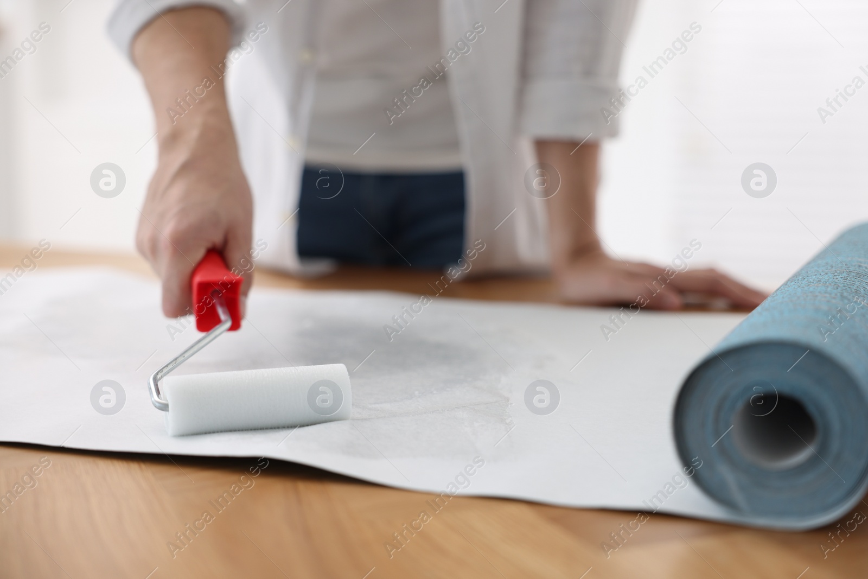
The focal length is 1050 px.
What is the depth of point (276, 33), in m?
1.192
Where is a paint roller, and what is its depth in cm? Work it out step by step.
Pixel: (241, 386)
Edges: (193, 344), (345, 418)
Size in pixels = √((345 - 193)² + (418 - 344)²) = 169 px
True size ≈ 11.2 cm
Distance from the camera = focal length · true size / size in pixels = 1050 · 11.2 / 169 = 69.6 cm
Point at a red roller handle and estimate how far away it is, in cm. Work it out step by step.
Pixel: (210, 283)
Edges: (211, 249), (217, 325)
Size in pixels = √((217 - 211)² + (325 - 249)²) = 76 px
True size ≈ 5.5 cm
Distance from the camera = focal length · true size / size in pixels = 1050 · 5.5 / 76 = 76.0 cm
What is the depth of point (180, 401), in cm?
67.1
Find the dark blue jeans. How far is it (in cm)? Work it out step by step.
Pixel: (381, 217)
Edges: (299, 212), (463, 222)
Size in pixels = √((463 - 299)² + (222 - 212)²) = 164 px
True size ≈ 19.6 cm
Distance from the camera = focal length · true size / size in pixels = 1050 · 19.6 / 164 = 125.5 cm
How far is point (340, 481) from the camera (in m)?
0.638
